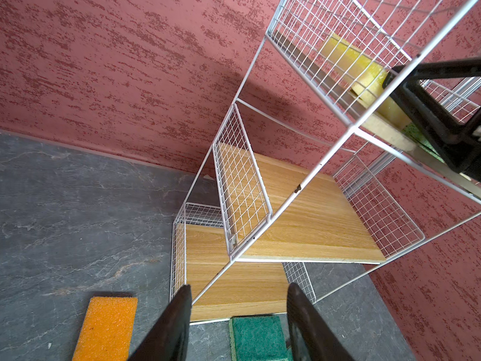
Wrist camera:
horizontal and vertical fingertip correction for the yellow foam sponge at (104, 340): 191 mm left, 236 mm down
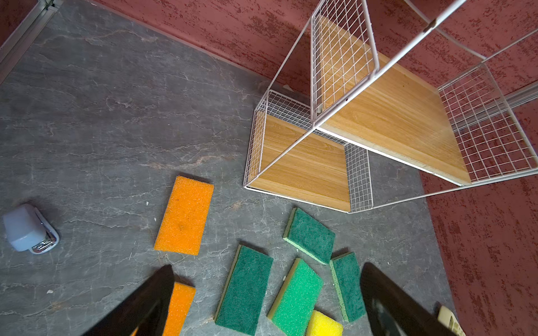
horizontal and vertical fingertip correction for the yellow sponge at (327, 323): 122 mm right, 335 mm down
